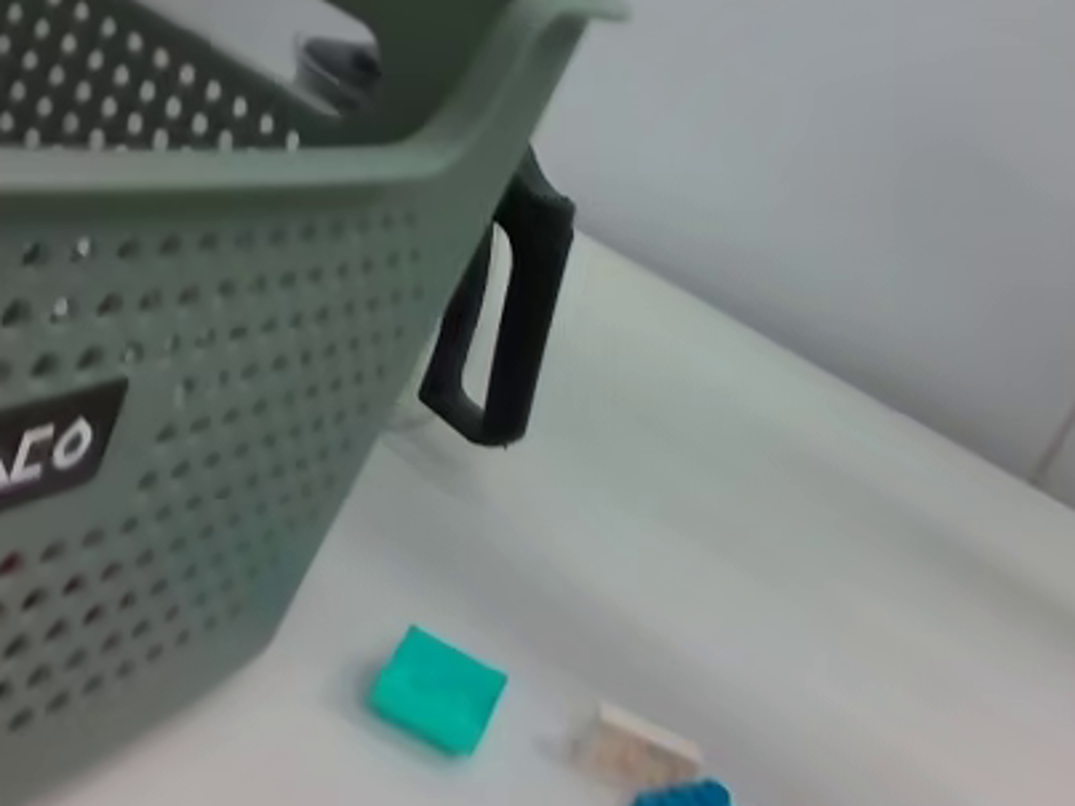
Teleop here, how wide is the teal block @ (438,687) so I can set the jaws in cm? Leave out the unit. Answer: 3.2
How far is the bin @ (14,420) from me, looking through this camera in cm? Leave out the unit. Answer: 25.4
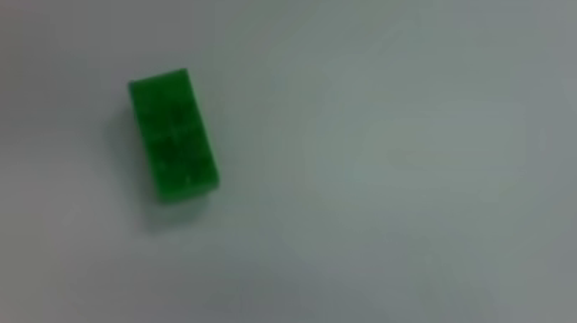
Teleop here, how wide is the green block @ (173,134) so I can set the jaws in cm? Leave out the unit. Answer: 1.7
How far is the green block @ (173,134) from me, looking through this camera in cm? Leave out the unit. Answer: 22.3
